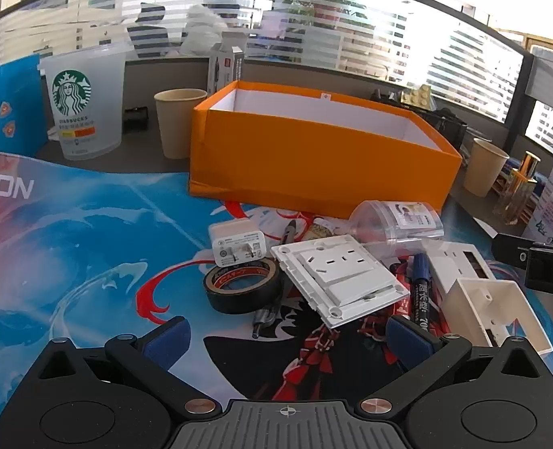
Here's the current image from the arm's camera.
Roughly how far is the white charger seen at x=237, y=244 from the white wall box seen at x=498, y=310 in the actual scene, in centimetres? 24.5 cm
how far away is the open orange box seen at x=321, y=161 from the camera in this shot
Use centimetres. 29.1 cm
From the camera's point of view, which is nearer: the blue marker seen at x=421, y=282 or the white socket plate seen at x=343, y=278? The white socket plate
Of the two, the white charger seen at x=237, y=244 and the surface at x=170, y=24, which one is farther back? The surface at x=170, y=24
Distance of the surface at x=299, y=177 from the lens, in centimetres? 30.3 cm
